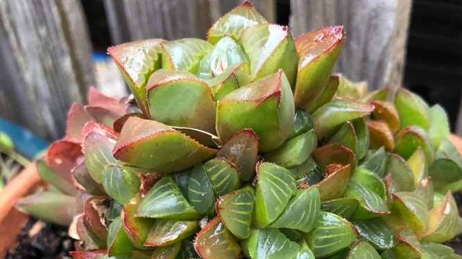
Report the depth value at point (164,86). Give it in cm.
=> 23.2cm.
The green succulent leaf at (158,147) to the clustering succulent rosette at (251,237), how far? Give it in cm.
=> 3.8cm.
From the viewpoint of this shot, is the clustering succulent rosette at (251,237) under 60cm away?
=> Yes.
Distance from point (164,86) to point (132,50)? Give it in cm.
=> 2.7cm.
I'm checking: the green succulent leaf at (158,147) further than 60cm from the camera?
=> No.
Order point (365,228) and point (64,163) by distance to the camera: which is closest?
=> Point (365,228).
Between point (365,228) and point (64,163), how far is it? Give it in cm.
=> 11.8cm.
